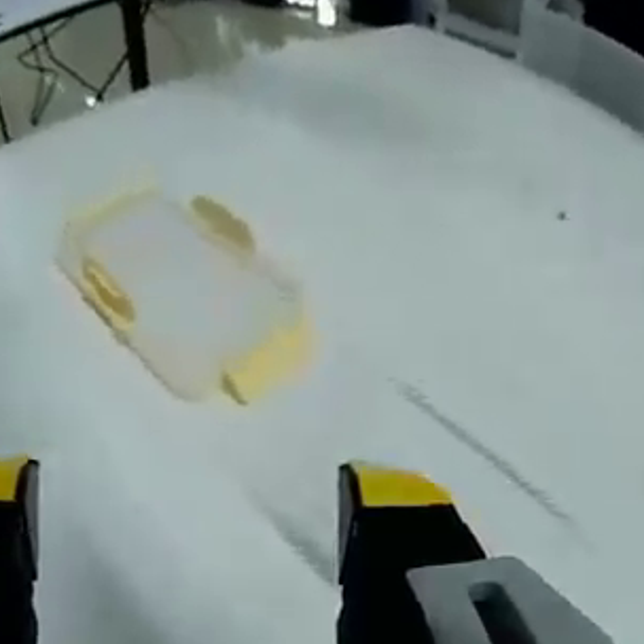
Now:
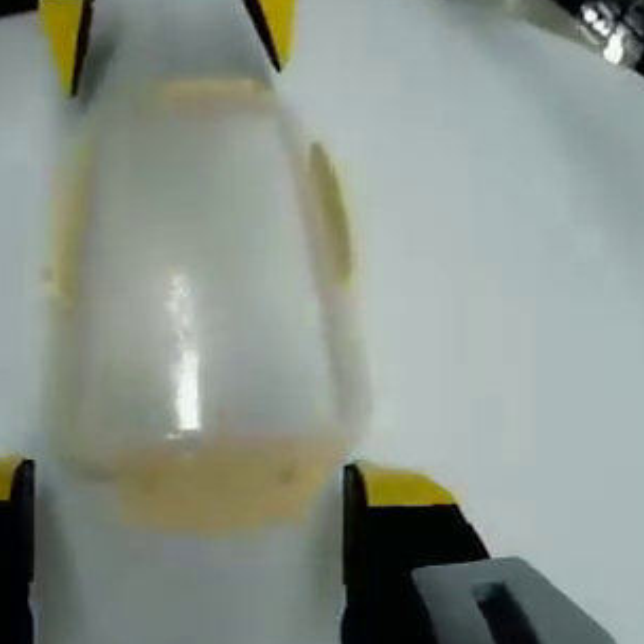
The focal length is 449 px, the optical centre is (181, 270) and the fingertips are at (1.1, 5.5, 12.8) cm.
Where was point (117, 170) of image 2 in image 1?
[105, 256]
